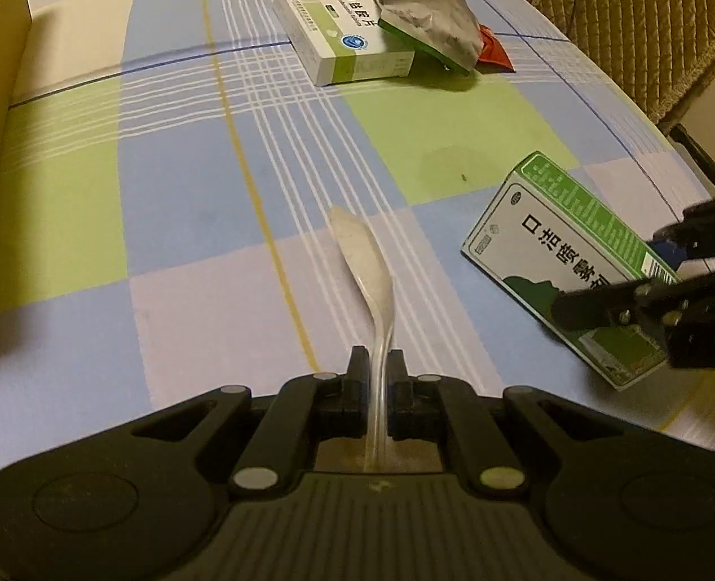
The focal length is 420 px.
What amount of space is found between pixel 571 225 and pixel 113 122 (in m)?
0.262

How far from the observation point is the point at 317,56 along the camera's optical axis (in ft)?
0.776

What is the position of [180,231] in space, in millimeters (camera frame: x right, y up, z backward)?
(-87, 27, -191)

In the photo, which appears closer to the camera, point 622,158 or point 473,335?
point 473,335

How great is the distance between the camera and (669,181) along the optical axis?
28.2 centimetres

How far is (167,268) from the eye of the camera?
181mm

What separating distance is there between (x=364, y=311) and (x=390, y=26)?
0.589 feet

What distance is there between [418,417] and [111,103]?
0.262 m

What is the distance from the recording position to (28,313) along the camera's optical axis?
0.156m

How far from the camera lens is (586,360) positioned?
0.612ft

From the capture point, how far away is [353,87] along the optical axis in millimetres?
259

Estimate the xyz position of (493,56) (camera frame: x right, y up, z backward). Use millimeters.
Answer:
(109, 189, -291)

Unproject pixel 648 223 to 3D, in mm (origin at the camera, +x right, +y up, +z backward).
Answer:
(212, 45, -252)

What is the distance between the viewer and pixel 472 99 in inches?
10.81

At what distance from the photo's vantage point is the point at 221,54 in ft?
0.838

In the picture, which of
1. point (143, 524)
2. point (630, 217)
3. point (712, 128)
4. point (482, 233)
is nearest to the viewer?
point (143, 524)

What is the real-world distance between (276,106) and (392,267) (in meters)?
0.128

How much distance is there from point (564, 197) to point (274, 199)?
141mm

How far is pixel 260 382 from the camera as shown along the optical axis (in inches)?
6.57

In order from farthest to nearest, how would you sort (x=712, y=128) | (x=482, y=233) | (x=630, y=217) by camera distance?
(x=712, y=128), (x=630, y=217), (x=482, y=233)

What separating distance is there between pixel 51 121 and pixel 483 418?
294 mm

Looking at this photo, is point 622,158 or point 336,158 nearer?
point 336,158
